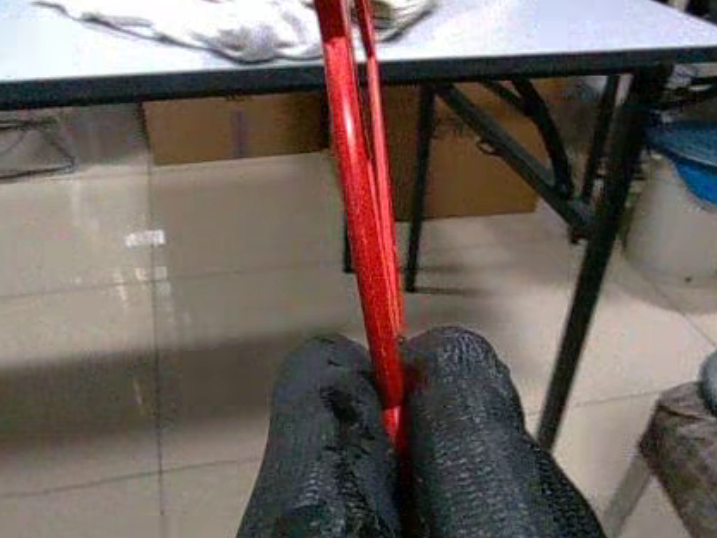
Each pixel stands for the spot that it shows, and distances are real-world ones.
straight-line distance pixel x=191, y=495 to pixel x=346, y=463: 104.4 centimetres
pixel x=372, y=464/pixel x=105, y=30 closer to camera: pixel x=372, y=464
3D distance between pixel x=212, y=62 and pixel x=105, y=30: 10.9 centimetres
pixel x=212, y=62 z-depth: 51.3 centimetres
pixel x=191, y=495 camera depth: 102.3 centimetres
